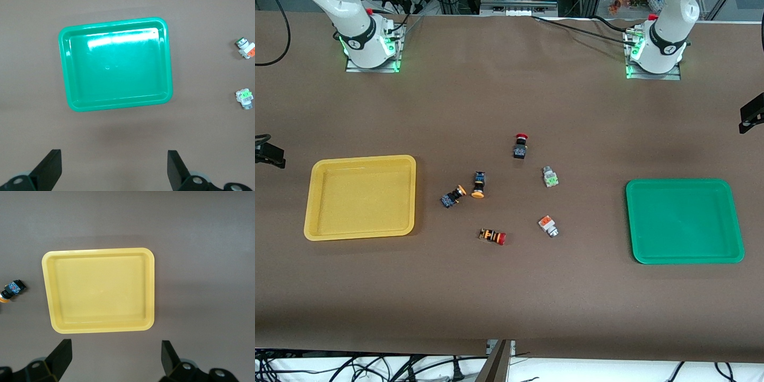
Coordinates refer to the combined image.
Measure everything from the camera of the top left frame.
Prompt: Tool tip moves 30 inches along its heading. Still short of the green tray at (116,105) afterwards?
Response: no

